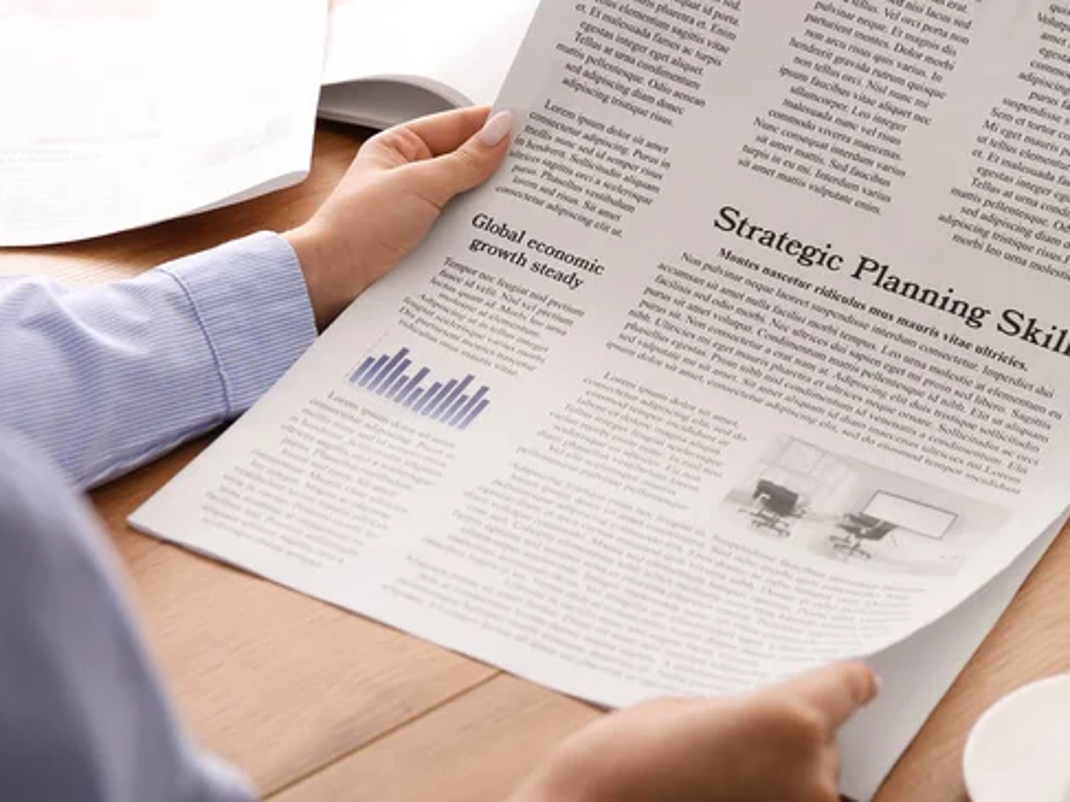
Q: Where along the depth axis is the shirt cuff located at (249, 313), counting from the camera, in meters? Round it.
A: 1.59
